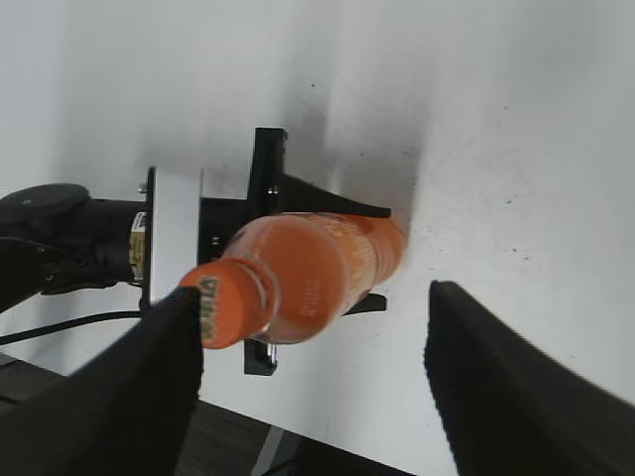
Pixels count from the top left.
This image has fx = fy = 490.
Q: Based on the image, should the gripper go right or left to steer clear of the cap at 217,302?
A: Right
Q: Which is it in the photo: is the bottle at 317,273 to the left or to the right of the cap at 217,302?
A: Right
